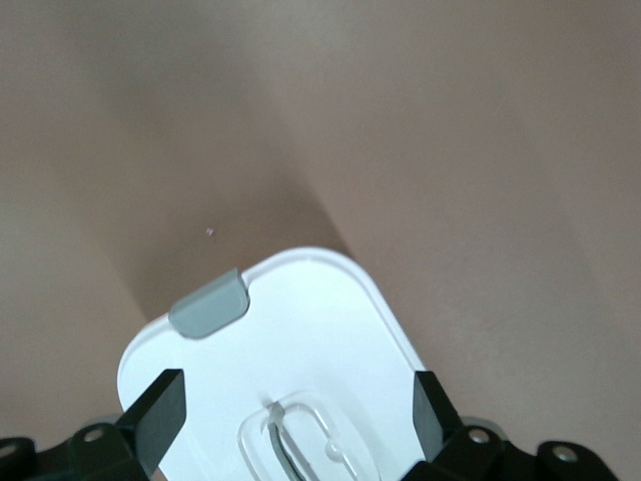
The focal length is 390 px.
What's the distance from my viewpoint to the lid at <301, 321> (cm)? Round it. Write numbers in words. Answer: thirty centimetres
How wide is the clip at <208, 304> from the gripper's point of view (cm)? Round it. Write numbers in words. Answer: four centimetres
